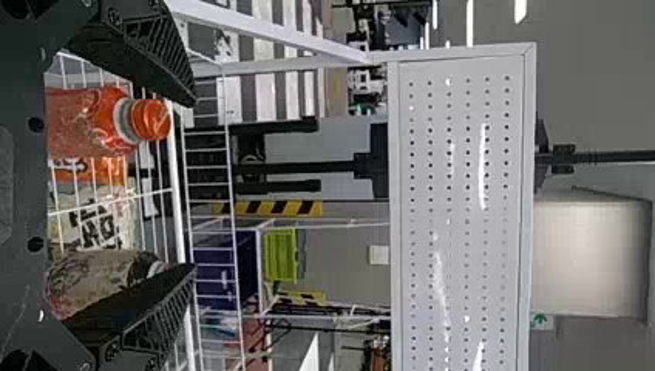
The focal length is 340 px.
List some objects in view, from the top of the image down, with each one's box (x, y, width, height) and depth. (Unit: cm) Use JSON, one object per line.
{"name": "white perforated metal panel", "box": [389, 54, 146, 317], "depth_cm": 45.7}
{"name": "orange bottle", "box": [46, 87, 125, 72], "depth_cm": 28.3}
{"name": "green plastic crate", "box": [264, 229, 34, 54], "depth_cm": 197.7}
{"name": "clear plastic bottle", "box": [46, 250, 122, 70], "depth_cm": 30.8}

